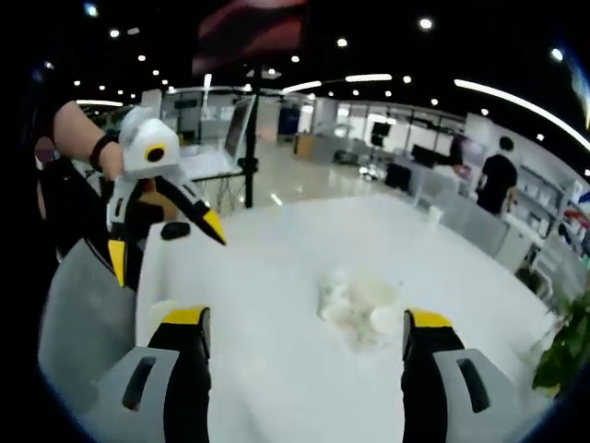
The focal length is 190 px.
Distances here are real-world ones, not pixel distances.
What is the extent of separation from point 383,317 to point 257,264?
30.5 centimetres

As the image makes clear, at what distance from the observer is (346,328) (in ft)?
1.055

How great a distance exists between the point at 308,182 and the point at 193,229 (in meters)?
3.328

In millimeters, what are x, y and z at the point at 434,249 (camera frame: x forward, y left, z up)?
(608, -478, -93)

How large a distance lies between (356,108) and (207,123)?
4213 millimetres

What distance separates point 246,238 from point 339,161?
15.732 ft

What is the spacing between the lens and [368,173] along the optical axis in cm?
466.0

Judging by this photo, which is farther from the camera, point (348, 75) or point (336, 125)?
point (336, 125)

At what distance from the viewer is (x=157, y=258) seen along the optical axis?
15.44 inches

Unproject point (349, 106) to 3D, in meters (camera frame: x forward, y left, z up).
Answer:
(4.903, -1.302, 3.464)

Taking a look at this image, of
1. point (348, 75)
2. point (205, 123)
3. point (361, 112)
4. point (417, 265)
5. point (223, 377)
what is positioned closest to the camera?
point (223, 377)

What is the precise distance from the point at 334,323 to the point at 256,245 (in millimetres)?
290

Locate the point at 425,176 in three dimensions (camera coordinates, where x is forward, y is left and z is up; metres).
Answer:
(1.908, -1.383, 0.551)

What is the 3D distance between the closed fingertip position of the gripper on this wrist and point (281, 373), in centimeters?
20.6

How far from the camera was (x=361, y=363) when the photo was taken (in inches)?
10.13

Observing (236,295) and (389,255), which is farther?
(389,255)

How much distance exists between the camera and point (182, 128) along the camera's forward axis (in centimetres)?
413.0

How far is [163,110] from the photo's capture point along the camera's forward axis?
363.8 centimetres

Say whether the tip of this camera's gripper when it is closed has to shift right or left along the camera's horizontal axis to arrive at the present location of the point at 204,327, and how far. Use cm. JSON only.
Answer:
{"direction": "left", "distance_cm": 6.3}

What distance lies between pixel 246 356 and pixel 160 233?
437 millimetres

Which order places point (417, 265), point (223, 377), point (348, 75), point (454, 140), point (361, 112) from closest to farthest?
point (223, 377)
point (417, 265)
point (454, 140)
point (348, 75)
point (361, 112)

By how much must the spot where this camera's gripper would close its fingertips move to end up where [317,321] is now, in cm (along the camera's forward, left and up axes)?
(20.3, -1.1, -12.4)

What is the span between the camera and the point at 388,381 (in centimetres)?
22.1

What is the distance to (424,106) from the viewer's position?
387.1 cm

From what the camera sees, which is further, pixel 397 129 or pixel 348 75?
pixel 397 129

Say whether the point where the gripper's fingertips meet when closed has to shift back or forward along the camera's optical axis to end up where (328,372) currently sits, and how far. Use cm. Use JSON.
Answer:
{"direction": "forward", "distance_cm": 11.4}

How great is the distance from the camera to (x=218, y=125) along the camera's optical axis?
175.08 inches
